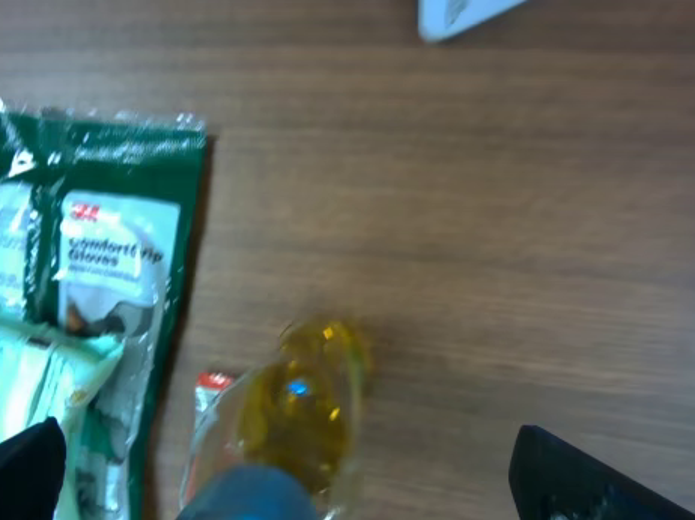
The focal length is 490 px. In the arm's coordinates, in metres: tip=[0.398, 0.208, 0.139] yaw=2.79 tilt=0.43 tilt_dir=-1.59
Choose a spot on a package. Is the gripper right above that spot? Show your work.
Package: pixel (78, 182)
Spot straight below the gripper: (333, 334)
Gap right in the picture ≈ -0.130 m
Gap up in the picture ≈ 0.075 m
Picture right, in the arm's axes = (cos(yaw), sin(yaw)) = (cos(2.79), sin(2.79)) = (-0.939, 0.344)
Picture up, in the arm's axes = (-sin(yaw), cos(yaw)) = (-0.344, -0.939)
Move = gap right × picture right + gap up × picture up = -0.130 × (-0.939, 0.344) + 0.075 × (-0.344, -0.939) = (0.096, -0.115) m
New position = tip + move = (0.398, 0.208) + (0.096, -0.115) = (0.494, 0.093) m
Distance to move = √(0.096² + (-0.115)²) = 0.150 m
Lined up (within 0.02 m)? 0.150 ≥ 0.02, so no
